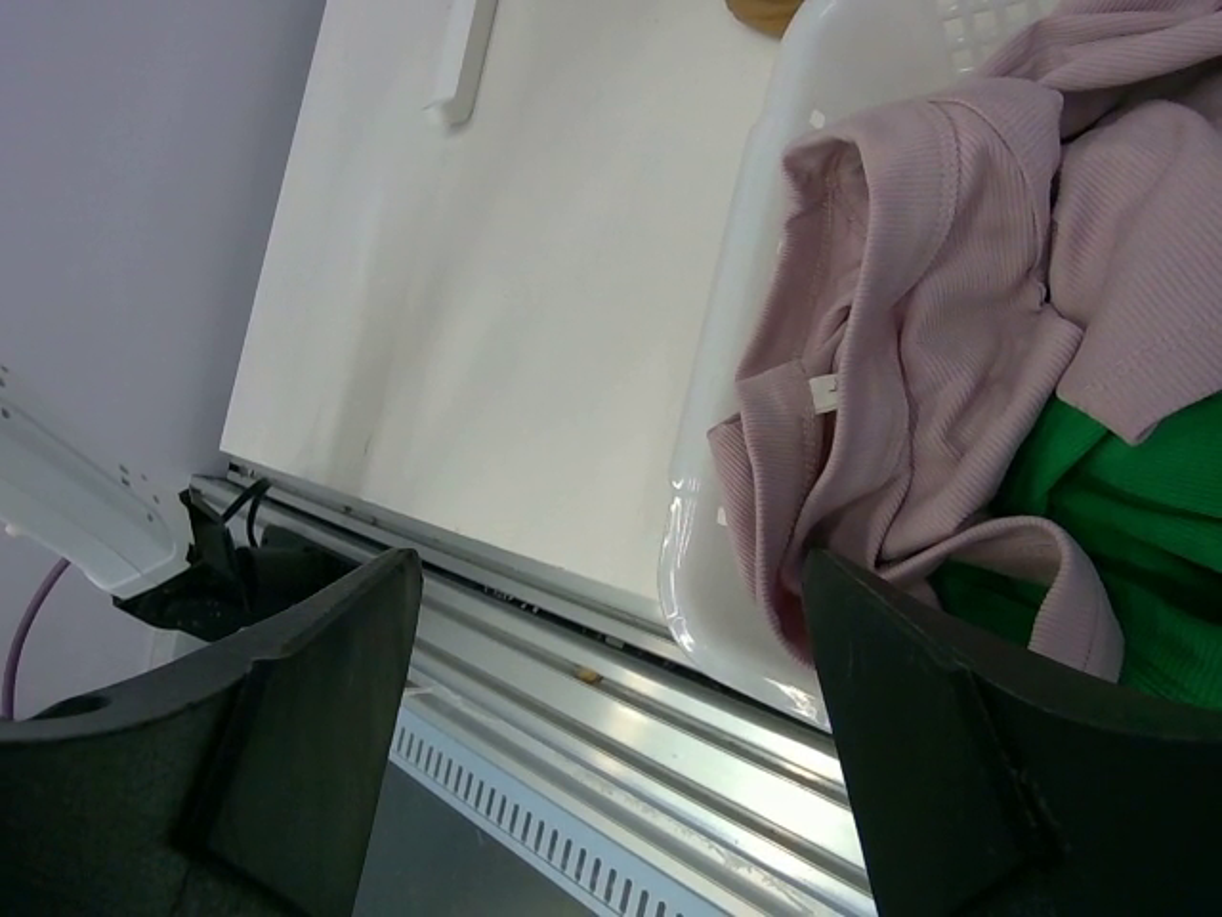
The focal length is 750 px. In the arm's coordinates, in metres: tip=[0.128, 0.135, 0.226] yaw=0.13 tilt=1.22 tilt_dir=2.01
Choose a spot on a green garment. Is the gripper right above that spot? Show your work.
Green garment: at (1138, 507)
Going straight down, the gripper lands at: (948, 603)
Error right in the image ~ 0.079 m
Error up in the image ~ 0.017 m
Image right, in the arm's axes = (cos(yaw), sin(yaw)) = (cos(0.13), sin(0.13)) = (0.992, 0.130)
Image up, in the arm's axes = (-sin(yaw), cos(yaw)) = (-0.130, 0.992)
Move = error right * image right + error up * image up = 0.079 * (0.992, 0.130) + 0.017 * (-0.130, 0.992) = (0.076, 0.027) m
Goal = tip + move = (0.128, 0.135) + (0.076, 0.027) = (0.204, 0.162) m
Distance to move = sqrt(0.076**2 + 0.027**2) = 0.081 m
Lined up (within 0.02 m)? 0.081 >= 0.02, so no
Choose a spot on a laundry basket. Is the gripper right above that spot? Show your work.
Laundry basket: at (854, 56)
Going straight down, the gripper lands at: (948, 603)
Error right in the image ~ 0.017 m (measured parallel to the ground, though from here the point appears left of the landing spot)
Error up in the image ~ 0.193 m
Image right, in the arm's axes = (cos(yaw), sin(yaw)) = (cos(0.13), sin(0.13)) = (0.992, 0.130)
Image up, in the arm's axes = (-sin(yaw), cos(yaw)) = (-0.130, 0.992)
Move = error right * image right + error up * image up = 0.017 * (0.992, 0.130) + 0.193 * (-0.130, 0.992) = (-0.008, 0.194) m
Goal = tip + move = (0.128, 0.135) + (-0.008, 0.194) = (0.120, 0.329) m
Distance to move = sqrt((-0.008)**2 + 0.194**2) = 0.194 m
Lined up (within 0.02 m)? 0.194 >= 0.02, so no
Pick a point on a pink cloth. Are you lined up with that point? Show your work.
Pink cloth: at (957, 297)
Going straight down, the gripper lands at: (948, 603)
Error right in the image ~ 0.046 m
Error up in the image ~ 0.081 m
Image right, in the arm's axes = (cos(yaw), sin(yaw)) = (cos(0.13), sin(0.13)) = (0.992, 0.130)
Image up, in the arm's axes = (-sin(yaw), cos(yaw)) = (-0.130, 0.992)
Move = error right * image right + error up * image up = 0.046 * (0.992, 0.130) + 0.081 * (-0.130, 0.992) = (0.035, 0.086) m
Goal = tip + move = (0.128, 0.135) + (0.035, 0.086) = (0.163, 0.221) m
Distance to move = sqrt(0.035**2 + 0.086**2) = 0.093 m
Lined up (within 0.02 m)? 0.093 >= 0.02, so no
